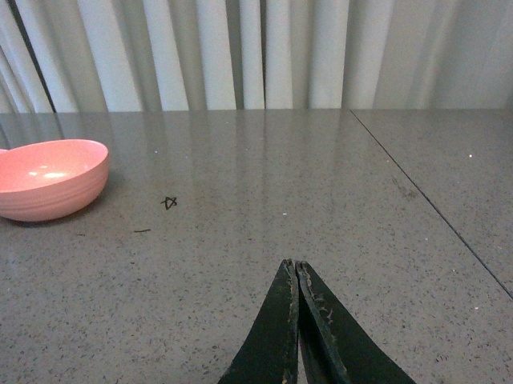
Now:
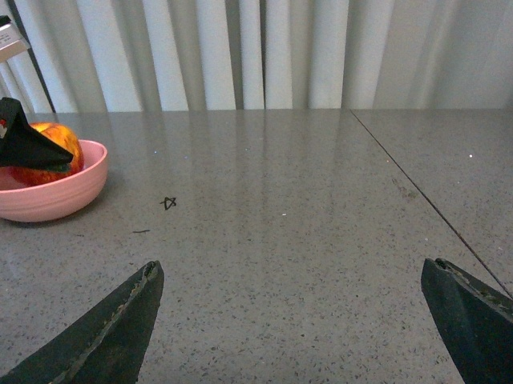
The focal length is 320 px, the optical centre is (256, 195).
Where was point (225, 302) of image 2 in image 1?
[226, 301]
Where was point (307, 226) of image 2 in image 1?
[307, 226]
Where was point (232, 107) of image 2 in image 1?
[233, 107]
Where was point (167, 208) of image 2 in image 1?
[167, 207]
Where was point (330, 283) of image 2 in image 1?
[330, 282]
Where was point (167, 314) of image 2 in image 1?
[169, 312]
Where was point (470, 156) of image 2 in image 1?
[470, 156]
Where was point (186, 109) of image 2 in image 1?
[186, 108]
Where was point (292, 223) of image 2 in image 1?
[292, 223]
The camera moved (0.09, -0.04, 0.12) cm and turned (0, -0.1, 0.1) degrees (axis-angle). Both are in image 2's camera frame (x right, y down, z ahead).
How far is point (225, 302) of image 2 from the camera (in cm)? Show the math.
Match in image 1: (226, 301)
Lens distortion: small
Corrected for the turn = (226, 301) rotated by (0, 0.1, -0.1) degrees = (227, 301)
Shift in x = 227 - 225 = 2 px, too small to triangulate
Depth by eye ≈ 24.6 cm
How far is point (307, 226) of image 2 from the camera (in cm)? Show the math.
Match in image 1: (307, 226)
Lens distortion: small
Corrected for the turn = (307, 226) rotated by (0, 0.1, -0.1) degrees = (308, 226)
Shift in x = 308 - 307 = 1 px, too small to triangulate
Depth by eye ≈ 33.0 cm
